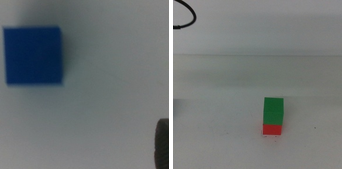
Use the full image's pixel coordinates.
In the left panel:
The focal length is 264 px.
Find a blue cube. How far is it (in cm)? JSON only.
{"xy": [33, 55], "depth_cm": 22.5}
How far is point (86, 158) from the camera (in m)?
0.287
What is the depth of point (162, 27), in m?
0.271
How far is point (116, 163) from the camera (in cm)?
28.6
